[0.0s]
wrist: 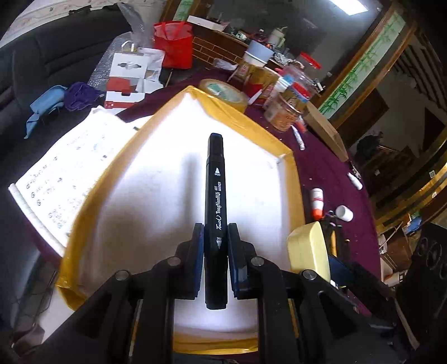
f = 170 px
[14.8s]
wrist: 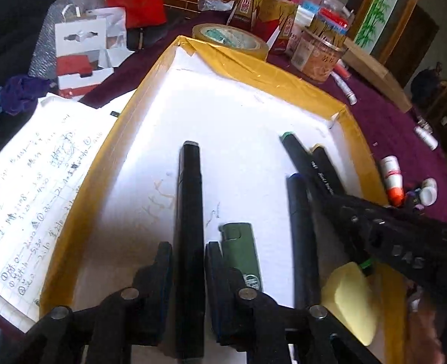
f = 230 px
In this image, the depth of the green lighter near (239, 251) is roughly 13.5 centimetres.
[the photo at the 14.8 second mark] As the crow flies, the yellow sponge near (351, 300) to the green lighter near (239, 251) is 8.9 centimetres.
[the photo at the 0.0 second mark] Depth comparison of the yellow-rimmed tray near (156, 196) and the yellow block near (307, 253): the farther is the yellow-rimmed tray.
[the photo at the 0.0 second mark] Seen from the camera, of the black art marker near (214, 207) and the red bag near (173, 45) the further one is the red bag.
